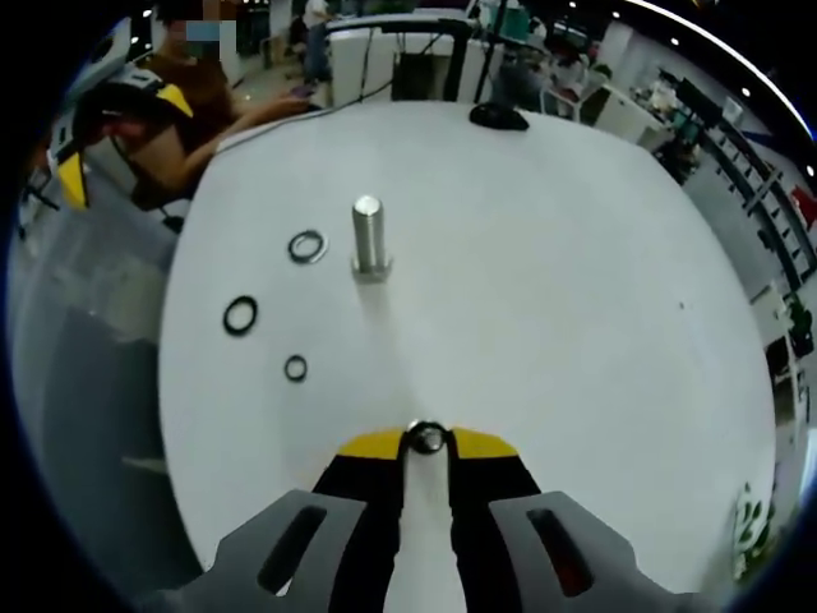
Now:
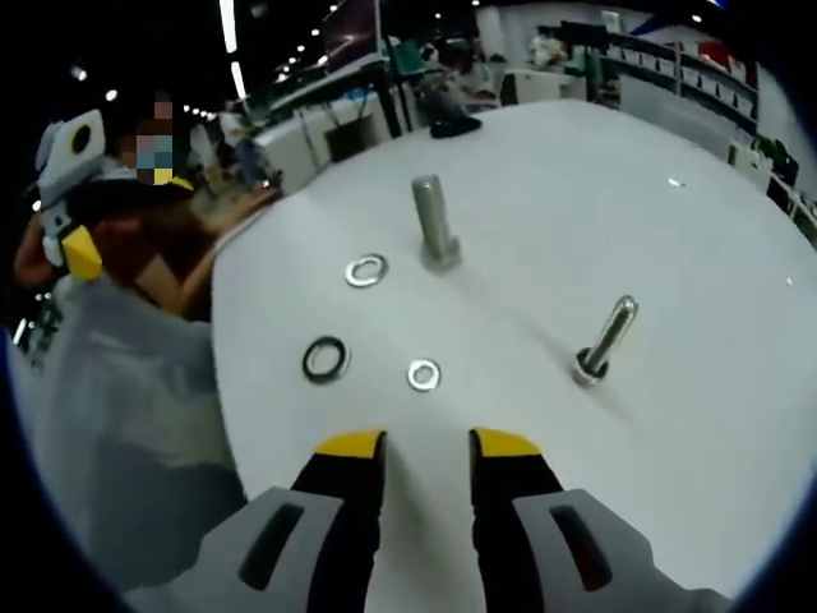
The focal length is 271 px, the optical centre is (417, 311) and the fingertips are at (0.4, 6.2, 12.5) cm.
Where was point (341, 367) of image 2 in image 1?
[250, 327]
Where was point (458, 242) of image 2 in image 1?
[392, 262]
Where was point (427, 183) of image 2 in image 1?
[370, 210]
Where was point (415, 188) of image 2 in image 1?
[356, 212]
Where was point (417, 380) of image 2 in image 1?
[292, 370]
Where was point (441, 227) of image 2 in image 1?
[375, 250]
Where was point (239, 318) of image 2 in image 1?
[201, 241]
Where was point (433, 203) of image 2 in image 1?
[371, 230]
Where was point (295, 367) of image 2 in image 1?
[219, 314]
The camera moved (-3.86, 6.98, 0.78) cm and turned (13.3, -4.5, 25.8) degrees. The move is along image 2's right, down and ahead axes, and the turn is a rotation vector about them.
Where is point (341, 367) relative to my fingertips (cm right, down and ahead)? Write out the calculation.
In image 1: (250, 327)
Lens distortion: too large to triangulate
Depth by eye ≈ 16.3 cm
Right of the camera ≈ -4.8 cm
Down from the camera ≈ 3.5 cm
Offset = (right, down, depth) − fingertips = (-4.8, 3.5, 16.3) − (0.4, 6.2, 12.5) = (-5.2, -2.7, 3.8) cm
Is that point where the fingertips would close? no
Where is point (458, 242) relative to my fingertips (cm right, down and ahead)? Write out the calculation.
In image 1: (392, 262)
Lens distortion: small
Corrected for the turn = (392, 262) rotated by (-13.3, 4.5, -25.8) degrees = (408, 334)
Shift in y = 334 − 242 = 92 px
Pixels from centre = 334 − 311 = 23 px
Depth = (focal length × move down − pixels from centre × move ahead) ÷ shift = (271 × 6.98 − 23 × 0.78) ÷ 92 = (1891.58 − 17.94) ÷ 92 = 1873.64 ÷ 92 = 20.4 cm
Right of the camera ≈ 3.2 cm
Down from the camera ≈ -5.4 cm
Offset = (right, down, depth) − fingertips = (3.2, -5.4, 20.4) − (0.4, 6.2, 12.5) = (2.8, -11.6, 7.9) cm
Is that point where the fingertips would close? no
